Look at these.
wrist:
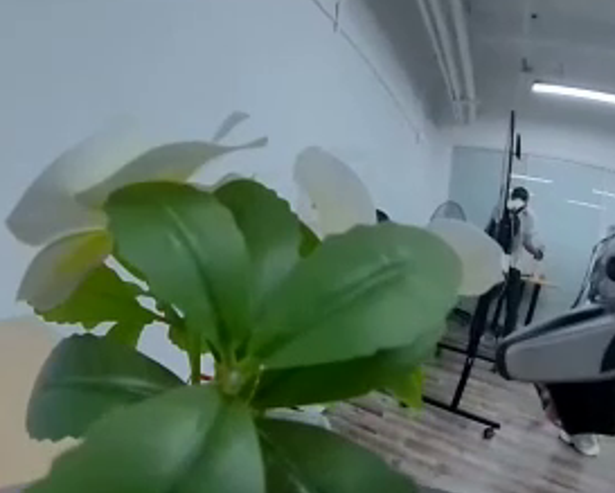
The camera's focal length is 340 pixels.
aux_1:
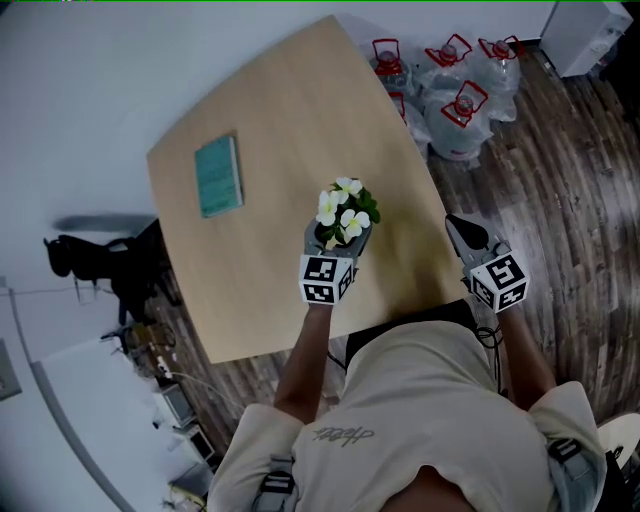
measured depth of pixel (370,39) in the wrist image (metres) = 2.39
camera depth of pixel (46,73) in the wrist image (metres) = 0.59
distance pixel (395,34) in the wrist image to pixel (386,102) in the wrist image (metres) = 0.65
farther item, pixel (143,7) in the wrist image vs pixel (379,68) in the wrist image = pixel (379,68) in the wrist image
